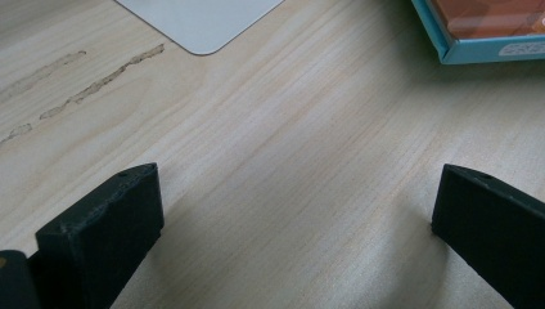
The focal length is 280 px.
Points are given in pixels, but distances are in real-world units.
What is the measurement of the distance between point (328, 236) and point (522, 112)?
0.100 meters

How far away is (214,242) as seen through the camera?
3.69 inches

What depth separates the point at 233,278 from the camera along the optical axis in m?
0.089

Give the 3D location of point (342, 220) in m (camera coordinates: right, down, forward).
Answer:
(0.024, 0.023, 0.097)

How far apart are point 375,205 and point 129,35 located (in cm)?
13.9

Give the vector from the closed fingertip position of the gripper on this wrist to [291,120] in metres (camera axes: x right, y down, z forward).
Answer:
(-0.002, -0.022, 0.002)

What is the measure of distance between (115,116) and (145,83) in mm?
20

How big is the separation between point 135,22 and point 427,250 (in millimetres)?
165

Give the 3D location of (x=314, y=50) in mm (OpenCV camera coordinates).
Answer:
(20, -50, 133)

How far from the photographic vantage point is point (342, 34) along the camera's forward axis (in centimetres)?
13.8

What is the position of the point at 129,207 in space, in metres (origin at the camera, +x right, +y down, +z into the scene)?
(-0.035, 0.013, 0.068)

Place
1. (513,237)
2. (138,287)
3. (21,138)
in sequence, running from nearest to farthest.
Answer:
1. (513,237)
2. (138,287)
3. (21,138)

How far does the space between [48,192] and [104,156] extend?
0.023m

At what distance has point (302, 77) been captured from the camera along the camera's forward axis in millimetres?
126

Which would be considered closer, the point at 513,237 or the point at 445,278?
the point at 513,237

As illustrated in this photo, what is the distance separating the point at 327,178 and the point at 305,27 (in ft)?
0.268

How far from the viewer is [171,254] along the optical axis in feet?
0.302

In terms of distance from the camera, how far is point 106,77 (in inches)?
4.96

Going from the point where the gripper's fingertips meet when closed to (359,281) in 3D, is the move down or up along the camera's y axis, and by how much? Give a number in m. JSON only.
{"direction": "down", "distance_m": 0.033}

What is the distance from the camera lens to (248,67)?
0.422 ft

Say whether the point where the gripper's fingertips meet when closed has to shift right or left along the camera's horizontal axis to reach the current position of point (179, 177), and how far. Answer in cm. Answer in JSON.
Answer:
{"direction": "left", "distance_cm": 4.4}

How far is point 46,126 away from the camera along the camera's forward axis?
114 millimetres

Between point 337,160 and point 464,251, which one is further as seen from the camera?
point 337,160

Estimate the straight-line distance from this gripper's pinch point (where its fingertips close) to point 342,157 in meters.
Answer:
0.019

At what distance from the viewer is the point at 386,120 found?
115 millimetres

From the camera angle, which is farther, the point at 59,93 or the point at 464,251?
the point at 59,93

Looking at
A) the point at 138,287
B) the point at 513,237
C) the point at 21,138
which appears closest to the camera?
the point at 513,237
